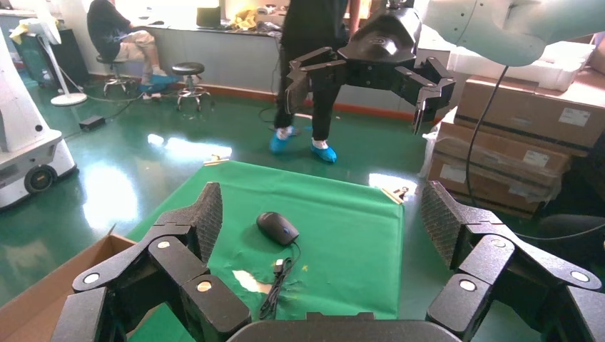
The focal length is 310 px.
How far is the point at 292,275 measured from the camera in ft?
2.09

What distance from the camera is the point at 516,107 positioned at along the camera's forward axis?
1.54m

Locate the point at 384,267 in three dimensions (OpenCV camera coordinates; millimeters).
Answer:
(174, 198, 661)

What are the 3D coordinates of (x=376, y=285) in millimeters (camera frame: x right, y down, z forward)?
(147, 223, 624)

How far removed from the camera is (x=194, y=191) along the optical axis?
34.09 inches

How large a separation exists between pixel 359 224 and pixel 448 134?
4.118 ft

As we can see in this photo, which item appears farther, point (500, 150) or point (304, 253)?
point (500, 150)

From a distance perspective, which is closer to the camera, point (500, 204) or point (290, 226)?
point (290, 226)

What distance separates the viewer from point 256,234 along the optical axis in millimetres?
727

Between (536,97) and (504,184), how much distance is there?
50.0cm

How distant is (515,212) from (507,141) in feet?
1.47

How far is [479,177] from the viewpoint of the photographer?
179.5cm

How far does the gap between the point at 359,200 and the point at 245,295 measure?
1.295ft

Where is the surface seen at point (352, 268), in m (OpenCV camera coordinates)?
(0.103, 0.199, 0.658)

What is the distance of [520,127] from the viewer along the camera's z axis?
1.57 m

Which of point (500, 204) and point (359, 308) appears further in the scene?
point (500, 204)

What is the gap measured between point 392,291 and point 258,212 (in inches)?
14.44

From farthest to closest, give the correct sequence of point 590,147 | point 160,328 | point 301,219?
point 590,147 → point 301,219 → point 160,328

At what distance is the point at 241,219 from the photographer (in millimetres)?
771

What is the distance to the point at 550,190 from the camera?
63.35 inches

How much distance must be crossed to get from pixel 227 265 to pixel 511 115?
5.272 ft

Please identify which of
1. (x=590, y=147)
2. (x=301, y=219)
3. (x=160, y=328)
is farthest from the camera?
(x=590, y=147)

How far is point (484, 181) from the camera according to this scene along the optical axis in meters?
1.79
